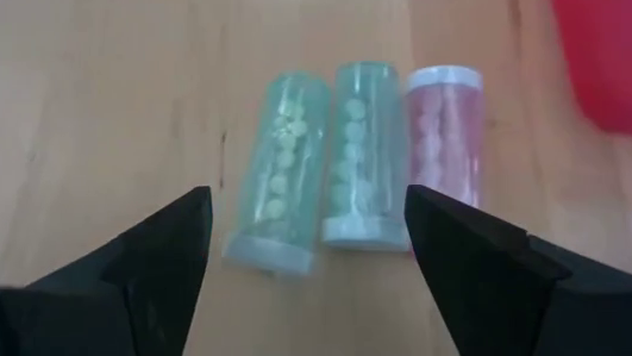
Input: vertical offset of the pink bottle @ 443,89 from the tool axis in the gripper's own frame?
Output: up: 2.6 centimetres
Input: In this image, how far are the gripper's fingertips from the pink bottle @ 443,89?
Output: 6.3 centimetres
